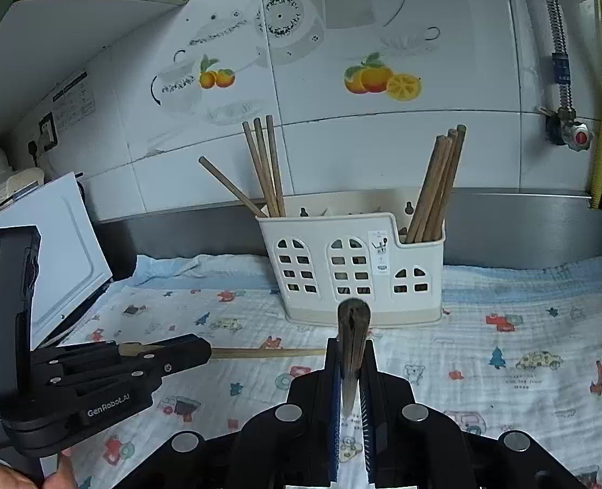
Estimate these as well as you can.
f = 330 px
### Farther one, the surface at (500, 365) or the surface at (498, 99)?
surface at (498, 99)

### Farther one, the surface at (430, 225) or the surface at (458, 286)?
surface at (458, 286)

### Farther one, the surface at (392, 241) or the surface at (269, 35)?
surface at (269, 35)

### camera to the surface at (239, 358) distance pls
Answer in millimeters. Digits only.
363

